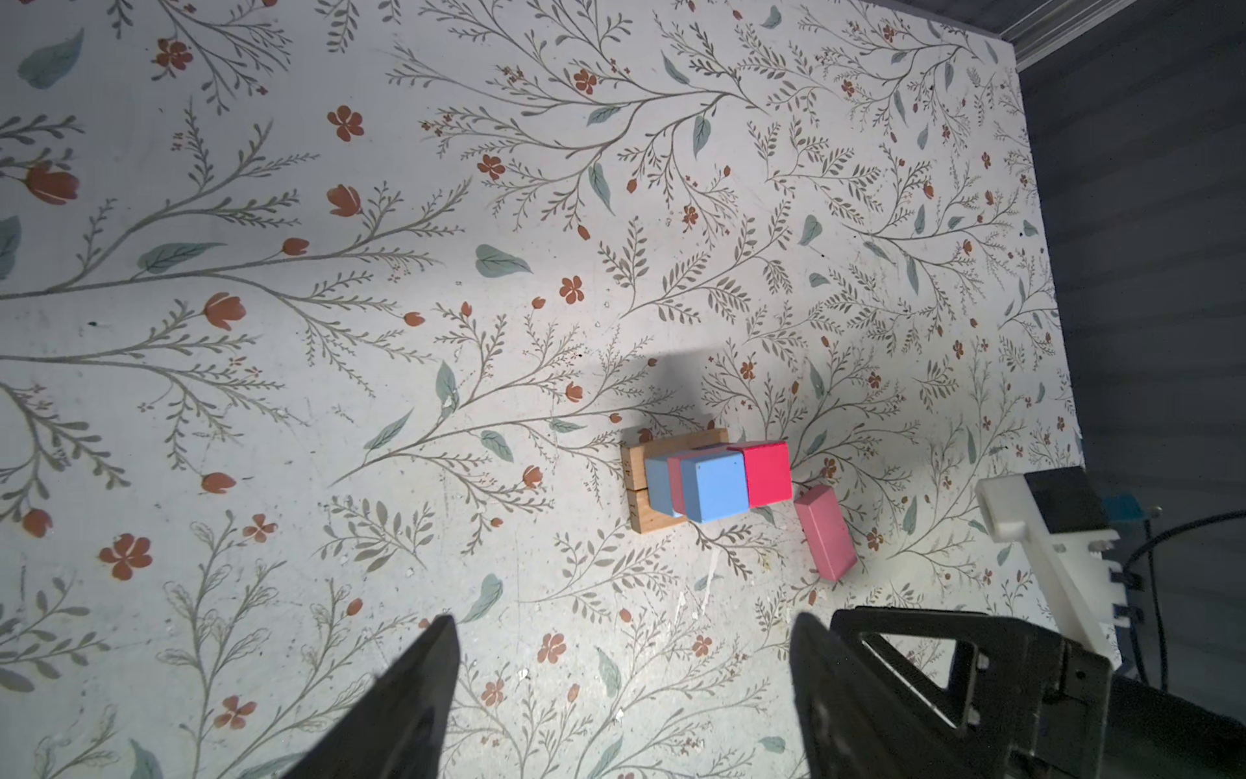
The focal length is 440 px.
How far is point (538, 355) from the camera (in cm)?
26.5
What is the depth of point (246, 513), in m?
0.204
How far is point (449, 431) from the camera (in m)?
0.242
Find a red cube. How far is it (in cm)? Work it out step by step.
Pixel: (768, 466)
Edges: (756, 442), (769, 504)
Apparent span = √((769 − 756)² + (504 − 442)²) = 63 px
Physical span ≈ 3.2 cm
Distance from the camera = focal length × physical span / apparent span = 440 × 3.2 / 63 = 22.3 cm
